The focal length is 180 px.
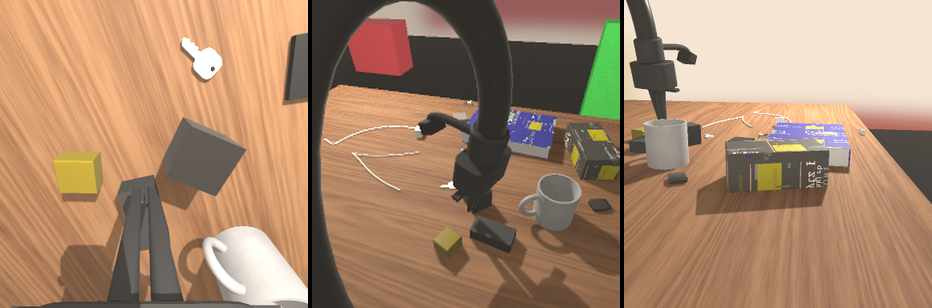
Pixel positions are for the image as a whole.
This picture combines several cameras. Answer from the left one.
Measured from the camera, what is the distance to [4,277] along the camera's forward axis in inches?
10.06

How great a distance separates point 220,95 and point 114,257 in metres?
0.235

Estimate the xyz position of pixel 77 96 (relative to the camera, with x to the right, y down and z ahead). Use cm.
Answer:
(-7.3, -5.4, 17.0)

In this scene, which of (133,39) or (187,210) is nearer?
(133,39)

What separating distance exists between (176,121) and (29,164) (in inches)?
6.51

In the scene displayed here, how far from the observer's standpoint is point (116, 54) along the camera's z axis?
0.158m

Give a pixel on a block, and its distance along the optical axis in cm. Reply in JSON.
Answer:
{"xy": [78, 172], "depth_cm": 16.6}

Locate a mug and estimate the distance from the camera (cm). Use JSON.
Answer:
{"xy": [254, 270], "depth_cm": 17.4}

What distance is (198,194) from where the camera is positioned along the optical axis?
208mm

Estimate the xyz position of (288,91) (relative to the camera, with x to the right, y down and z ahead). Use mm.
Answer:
(117, -54, 168)

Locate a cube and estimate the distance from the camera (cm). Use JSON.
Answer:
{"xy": [201, 157], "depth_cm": 14.4}

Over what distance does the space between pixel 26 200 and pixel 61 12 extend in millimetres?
200

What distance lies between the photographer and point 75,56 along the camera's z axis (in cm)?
15.8

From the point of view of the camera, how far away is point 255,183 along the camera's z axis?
0.204 meters

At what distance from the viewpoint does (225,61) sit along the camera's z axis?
0.162m

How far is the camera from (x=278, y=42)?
6.21 inches

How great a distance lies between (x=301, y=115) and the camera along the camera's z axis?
179 mm

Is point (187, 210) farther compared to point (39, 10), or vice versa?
point (187, 210)

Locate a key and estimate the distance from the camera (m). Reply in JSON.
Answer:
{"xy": [203, 59], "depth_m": 0.158}
